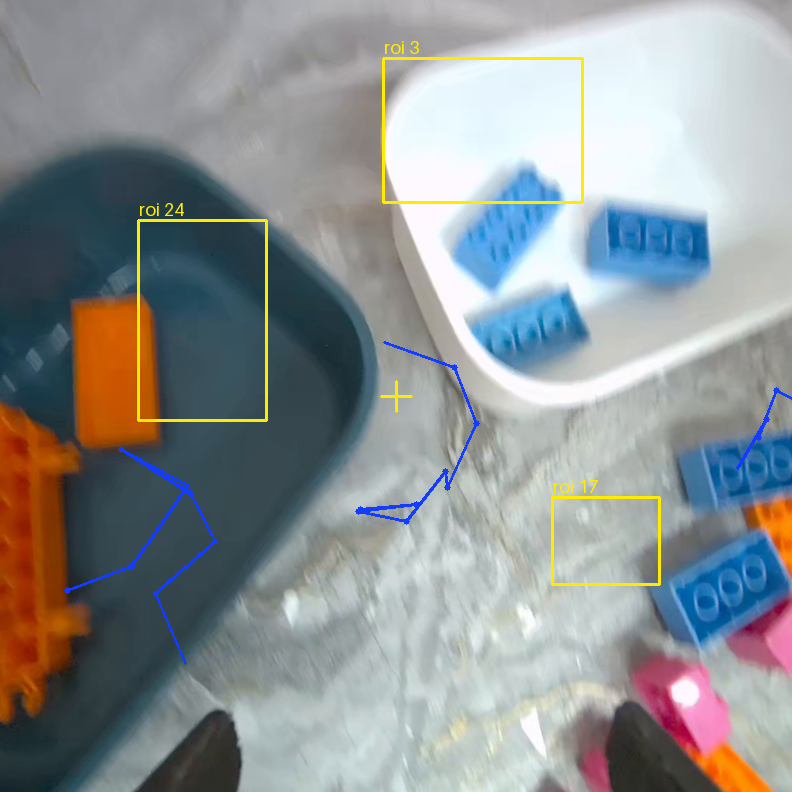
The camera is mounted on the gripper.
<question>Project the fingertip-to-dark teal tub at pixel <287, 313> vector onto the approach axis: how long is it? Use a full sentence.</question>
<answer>Looking down the gripper's axis, the fingertips are behind the dark teal tub at pixel <287, 313> by 18.9 cm.</answer>
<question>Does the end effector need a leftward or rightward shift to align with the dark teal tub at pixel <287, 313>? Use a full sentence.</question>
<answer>In this image, the dark teal tub at pixel <287, 313> sits on the gripper's left.</answer>
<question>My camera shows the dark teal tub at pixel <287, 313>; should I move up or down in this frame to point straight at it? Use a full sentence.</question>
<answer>In the wrist camera frame, the gripper points at the dark teal tub at pixel <287, 313> by going up.</answer>
